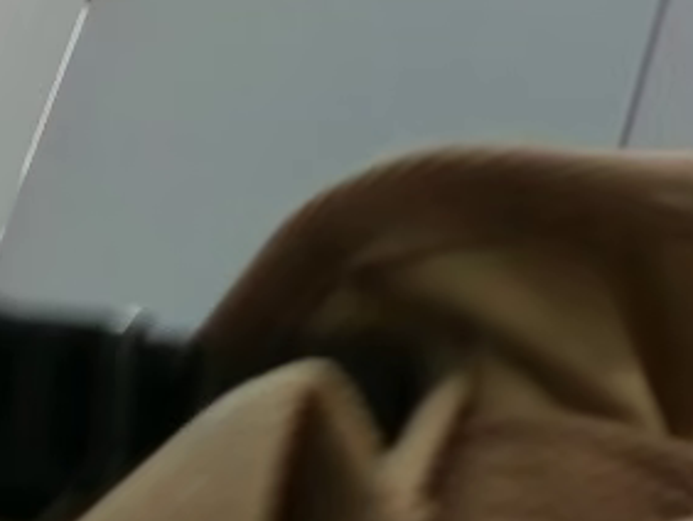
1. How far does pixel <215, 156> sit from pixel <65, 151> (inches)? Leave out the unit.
5
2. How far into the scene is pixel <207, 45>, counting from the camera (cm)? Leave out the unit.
84
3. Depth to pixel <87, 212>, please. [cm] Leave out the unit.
86
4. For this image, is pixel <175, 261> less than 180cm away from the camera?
Yes
